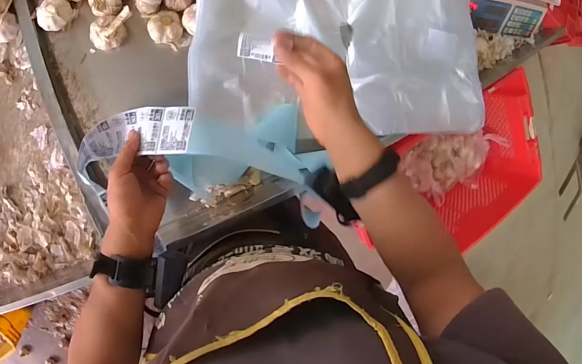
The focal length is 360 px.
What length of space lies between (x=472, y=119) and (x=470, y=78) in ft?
0.23

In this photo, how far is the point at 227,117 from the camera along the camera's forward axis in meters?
0.51

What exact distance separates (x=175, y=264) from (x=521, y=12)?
2.564ft

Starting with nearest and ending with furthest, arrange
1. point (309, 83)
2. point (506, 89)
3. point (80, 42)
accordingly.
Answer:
point (309, 83) → point (80, 42) → point (506, 89)

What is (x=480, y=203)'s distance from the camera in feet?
3.78

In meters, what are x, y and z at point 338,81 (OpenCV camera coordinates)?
(0.053, -0.108, 0.374)

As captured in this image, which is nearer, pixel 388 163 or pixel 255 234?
pixel 388 163

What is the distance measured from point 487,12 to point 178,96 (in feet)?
1.93

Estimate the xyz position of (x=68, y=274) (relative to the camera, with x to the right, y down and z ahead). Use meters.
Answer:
(-0.365, 0.171, 0.500)

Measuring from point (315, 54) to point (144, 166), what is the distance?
0.25 m

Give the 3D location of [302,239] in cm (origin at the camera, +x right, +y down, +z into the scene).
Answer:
(1.8, 8.1, 50.1)

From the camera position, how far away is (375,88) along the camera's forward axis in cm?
53.4

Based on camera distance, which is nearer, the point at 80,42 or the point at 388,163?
the point at 388,163

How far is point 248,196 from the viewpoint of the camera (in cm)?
54.9

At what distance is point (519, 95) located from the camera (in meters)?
0.96

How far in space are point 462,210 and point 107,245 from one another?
113.2 centimetres

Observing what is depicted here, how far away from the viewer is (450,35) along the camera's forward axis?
506mm

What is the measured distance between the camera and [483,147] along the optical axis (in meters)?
1.14

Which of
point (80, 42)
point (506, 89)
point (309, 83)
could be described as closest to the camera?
point (309, 83)

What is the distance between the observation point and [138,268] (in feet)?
1.21

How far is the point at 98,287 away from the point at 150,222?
10.0 cm

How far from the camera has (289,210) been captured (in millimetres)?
536
